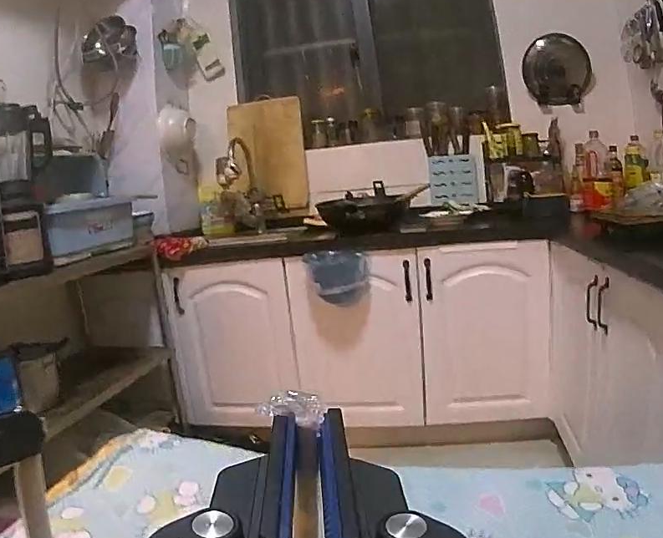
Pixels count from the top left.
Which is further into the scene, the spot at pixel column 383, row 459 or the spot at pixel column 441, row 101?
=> The spot at pixel column 441, row 101.
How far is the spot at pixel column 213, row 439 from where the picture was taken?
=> Around 174 centimetres.
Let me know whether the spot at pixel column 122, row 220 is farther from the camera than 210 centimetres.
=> No.
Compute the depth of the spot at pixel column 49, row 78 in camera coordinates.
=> Around 158 centimetres.
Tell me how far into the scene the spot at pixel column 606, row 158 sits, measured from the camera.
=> Around 156 centimetres.
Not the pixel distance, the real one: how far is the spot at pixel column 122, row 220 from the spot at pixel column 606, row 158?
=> Around 164 centimetres.
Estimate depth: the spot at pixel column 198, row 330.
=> Around 169 centimetres.
